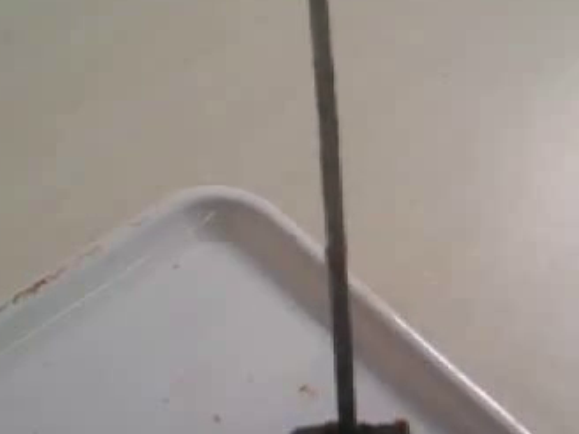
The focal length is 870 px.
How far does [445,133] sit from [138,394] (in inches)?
7.28

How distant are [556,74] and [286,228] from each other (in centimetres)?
18.3

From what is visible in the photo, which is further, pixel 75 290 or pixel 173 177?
pixel 173 177

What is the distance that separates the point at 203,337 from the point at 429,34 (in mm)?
209

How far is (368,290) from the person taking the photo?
0.319m

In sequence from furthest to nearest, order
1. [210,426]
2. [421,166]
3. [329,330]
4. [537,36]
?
[537,36], [421,166], [329,330], [210,426]

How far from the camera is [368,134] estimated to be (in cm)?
37.7

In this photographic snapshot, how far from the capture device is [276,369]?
0.969ft

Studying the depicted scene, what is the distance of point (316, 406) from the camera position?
11.41 inches

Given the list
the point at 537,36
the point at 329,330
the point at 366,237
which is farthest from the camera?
the point at 537,36

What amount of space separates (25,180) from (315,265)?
11.1 cm

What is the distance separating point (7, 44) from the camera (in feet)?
1.213

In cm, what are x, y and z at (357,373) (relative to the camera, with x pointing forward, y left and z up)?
(30.0, -2.4, -5.5)

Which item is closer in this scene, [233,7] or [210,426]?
[210,426]

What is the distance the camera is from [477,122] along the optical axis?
0.395m

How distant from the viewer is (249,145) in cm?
36.0

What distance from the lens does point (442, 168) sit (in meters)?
0.373

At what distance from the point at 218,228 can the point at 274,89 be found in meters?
0.085

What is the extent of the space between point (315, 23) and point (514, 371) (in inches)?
7.44

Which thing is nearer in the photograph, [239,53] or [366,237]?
[366,237]

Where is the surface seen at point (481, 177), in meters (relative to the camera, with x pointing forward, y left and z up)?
(0.374, -0.083, 0.017)

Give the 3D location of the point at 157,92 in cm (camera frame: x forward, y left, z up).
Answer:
(36.9, 5.5, 5.2)

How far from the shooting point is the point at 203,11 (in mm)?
407
